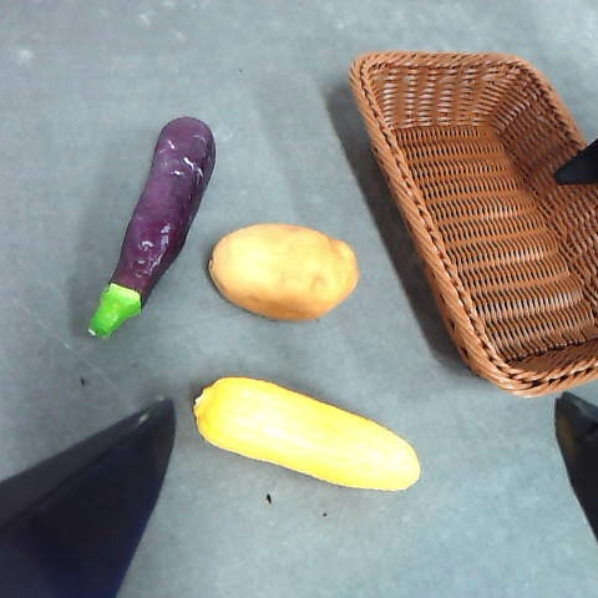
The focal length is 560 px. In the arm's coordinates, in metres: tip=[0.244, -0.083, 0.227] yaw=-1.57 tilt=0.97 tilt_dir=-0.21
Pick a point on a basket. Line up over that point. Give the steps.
Basket: at (525, 375)
Spot straight below the gripper: (251, 562)
Error right in the image ~ 0.146 m
Error up in the image ~ 0.101 m
Image right, in the arm's axes = (cos(yaw), sin(yaw)) = (cos(-1.57), sin(-1.57)) = (0.001, -1.000)
Image up, in the arm's axes = (-sin(yaw), cos(yaw)) = (1.000, 0.001)
Move = error right * image right + error up * image up = 0.146 * (0.001, -1.000) + 0.101 * (1.000, 0.001) = (0.101, -0.146) m
New position = tip + move = (0.244, -0.083) + (0.101, -0.146) = (0.345, -0.229) m
Length of the move = sqrt(0.101**2 + (-0.146)**2) = 0.178 m
Lined up before moving (within 0.02 m)? 0.178 >= 0.02, so no
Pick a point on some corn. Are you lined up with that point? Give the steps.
Corn: at (307, 434)
Spot straight below the gripper: (251, 562)
Error right in the image ~ 0.018 m
Error up in the image ~ 0.059 m
Image right, in the arm's axes = (cos(yaw), sin(yaw)) = (cos(-1.57), sin(-1.57)) = (0.001, -1.000)
Image up, in the arm's axes = (-sin(yaw), cos(yaw)) = (1.000, 0.001)
Move = error right * image right + error up * image up = 0.018 * (0.001, -1.000) + 0.059 * (1.000, 0.001) = (0.059, -0.018) m
New position = tip + move = (0.244, -0.083) + (0.059, -0.018) = (0.303, -0.101) m
Length of the move = sqrt(0.059**2 + (-0.018)**2) = 0.062 m
Lined up (within 0.02 m)? 0.062 >= 0.02, so no
